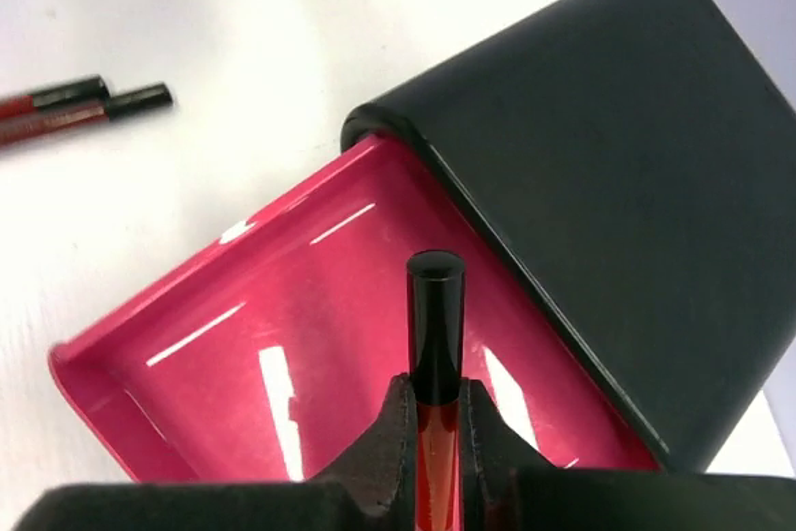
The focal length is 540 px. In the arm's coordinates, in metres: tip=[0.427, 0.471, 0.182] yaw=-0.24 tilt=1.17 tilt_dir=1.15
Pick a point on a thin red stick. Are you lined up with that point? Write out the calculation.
Thin red stick: at (436, 331)
Going straight down, the gripper lands at: (312, 432)
Error right in the image ~ -0.012 m (as if seen from straight overhead; perspective puts the point's pixel right of the landing spot)
Error up in the image ~ 0.008 m
Image right, in the arm's axes = (cos(yaw), sin(yaw)) = (cos(-0.24), sin(-0.24)) = (0.971, -0.238)
Image up, in the arm's axes = (-sin(yaw), cos(yaw)) = (0.238, 0.971)
Move = error right * image right + error up * image up = -0.012 * (0.971, -0.238) + 0.008 * (0.238, 0.971) = (-0.010, 0.011) m
Target = tip + move = (0.427, 0.471) + (-0.010, 0.011) = (0.417, 0.482) m
Distance to move = sqrt((-0.010)**2 + 0.011**2) = 0.015 m
Lined up (within 0.02 m)? 0.015 < 0.02, so yes
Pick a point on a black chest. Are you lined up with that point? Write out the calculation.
Black chest: at (642, 180)
Going straight down, the gripper lands at: (312, 432)
Error right in the image ~ 0.088 m
Error up in the image ~ 0.085 m
Image right, in the arm's axes = (cos(yaw), sin(yaw)) = (cos(-0.24), sin(-0.24)) = (0.971, -0.238)
Image up, in the arm's axes = (-sin(yaw), cos(yaw)) = (0.238, 0.971)
Move = error right * image right + error up * image up = 0.088 * (0.971, -0.238) + 0.085 * (0.238, 0.971) = (0.106, 0.062) m
Target = tip + move = (0.427, 0.471) + (0.106, 0.062) = (0.533, 0.533) m
Distance to move = sqrt(0.106**2 + 0.062**2) = 0.123 m
Lined up (within 0.02 m)? 0.123 >= 0.02, so no
